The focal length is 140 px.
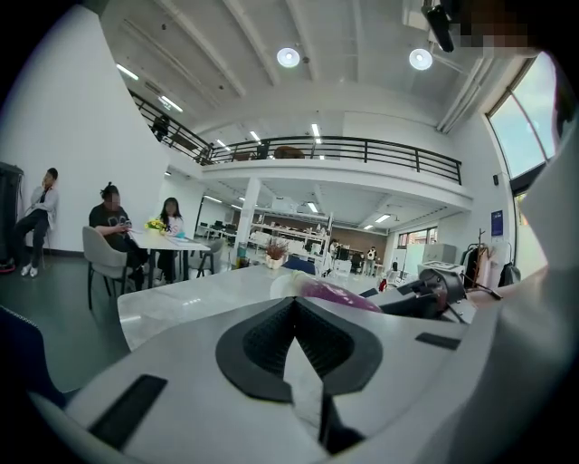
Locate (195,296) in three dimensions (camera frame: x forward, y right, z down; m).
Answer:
(0.446, -0.381, 0.262)

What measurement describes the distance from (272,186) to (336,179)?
101.13 inches

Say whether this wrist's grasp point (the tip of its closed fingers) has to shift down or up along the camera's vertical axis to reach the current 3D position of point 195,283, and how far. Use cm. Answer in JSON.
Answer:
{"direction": "down", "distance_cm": 19.7}

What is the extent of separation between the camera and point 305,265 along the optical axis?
4.364 feet

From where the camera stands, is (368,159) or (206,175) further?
(206,175)

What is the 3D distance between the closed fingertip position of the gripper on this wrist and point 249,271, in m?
0.923

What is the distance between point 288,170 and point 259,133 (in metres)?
4.115

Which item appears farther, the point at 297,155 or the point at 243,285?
the point at 297,155

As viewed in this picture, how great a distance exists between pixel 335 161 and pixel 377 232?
13.896 feet

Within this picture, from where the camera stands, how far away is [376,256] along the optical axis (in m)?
5.507

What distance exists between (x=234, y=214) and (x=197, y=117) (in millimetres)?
4938

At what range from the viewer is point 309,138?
3322mm

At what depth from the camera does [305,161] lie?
295.2 cm

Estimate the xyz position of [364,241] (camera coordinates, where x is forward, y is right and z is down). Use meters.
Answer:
(5.730, 3.245, 0.481)

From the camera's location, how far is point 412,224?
4380 mm

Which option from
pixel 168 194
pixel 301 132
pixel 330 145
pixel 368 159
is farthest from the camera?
pixel 301 132

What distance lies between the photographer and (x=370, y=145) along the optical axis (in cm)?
287.1

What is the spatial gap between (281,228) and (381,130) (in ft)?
12.908

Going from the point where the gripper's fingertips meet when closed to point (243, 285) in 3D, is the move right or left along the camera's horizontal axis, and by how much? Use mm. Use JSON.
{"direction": "left", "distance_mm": 267}

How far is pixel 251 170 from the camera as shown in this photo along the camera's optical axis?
351.4 centimetres

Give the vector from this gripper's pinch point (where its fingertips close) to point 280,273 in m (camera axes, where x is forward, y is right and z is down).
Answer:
(0.959, -0.105, 0.288)

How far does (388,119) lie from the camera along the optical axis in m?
2.905

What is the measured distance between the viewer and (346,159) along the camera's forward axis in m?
3.062

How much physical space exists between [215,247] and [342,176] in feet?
9.033

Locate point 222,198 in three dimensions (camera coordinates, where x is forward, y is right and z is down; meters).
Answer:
(5.678, -3.147, -1.480)

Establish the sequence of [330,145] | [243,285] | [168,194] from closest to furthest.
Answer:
[243,285]
[330,145]
[168,194]

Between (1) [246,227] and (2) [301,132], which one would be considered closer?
(1) [246,227]
